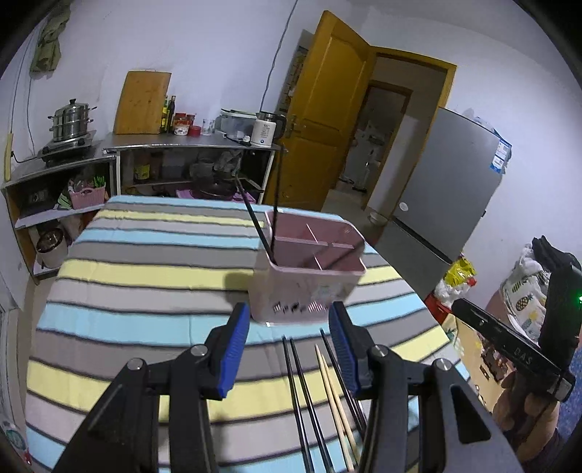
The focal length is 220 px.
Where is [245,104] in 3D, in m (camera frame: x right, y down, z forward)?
(-0.356, -1.056, 1.534)

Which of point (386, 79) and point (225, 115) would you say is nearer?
point (225, 115)

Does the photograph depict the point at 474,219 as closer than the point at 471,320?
No

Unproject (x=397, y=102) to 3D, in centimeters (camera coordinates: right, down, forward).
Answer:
(165.5, -210.8, 274.1)

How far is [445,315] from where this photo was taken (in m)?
1.15

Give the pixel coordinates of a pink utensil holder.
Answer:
(313,269)

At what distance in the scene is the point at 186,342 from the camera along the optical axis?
242mm

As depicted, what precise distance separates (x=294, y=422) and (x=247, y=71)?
75.67 inches

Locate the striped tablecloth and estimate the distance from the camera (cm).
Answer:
(145, 255), 33.8 cm

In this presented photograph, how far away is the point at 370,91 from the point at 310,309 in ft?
12.60

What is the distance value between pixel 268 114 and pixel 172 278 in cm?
128.3

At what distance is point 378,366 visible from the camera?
0.07 meters

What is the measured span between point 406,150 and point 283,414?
10.426 feet

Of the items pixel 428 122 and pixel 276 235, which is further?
pixel 428 122

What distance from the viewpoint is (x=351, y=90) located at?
1667 millimetres

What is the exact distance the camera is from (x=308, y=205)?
225.9 centimetres

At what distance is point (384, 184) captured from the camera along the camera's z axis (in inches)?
116.68

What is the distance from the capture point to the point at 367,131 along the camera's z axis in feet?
11.83

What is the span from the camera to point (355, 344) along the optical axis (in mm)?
82
